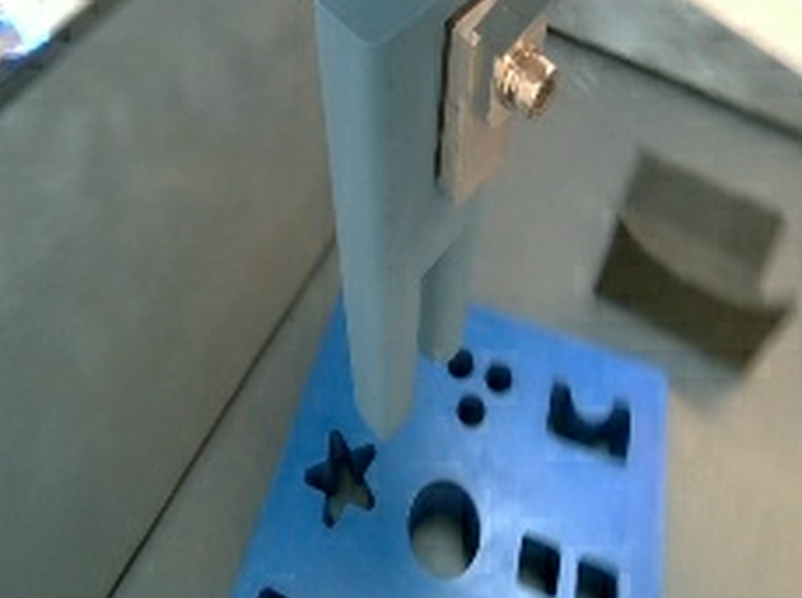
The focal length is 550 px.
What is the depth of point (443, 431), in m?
0.35
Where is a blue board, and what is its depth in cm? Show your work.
Position in the image: (530, 463)
Opposite edges: (271, 498), (663, 498)
Size in the image = 663 - 271 = 392 px
Actual size: about 23.7 cm
Distance = focal length * actual size / size in the image = 550 * 23.7 / 392 = 33.3 cm
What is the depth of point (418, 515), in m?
0.35
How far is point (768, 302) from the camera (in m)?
0.37
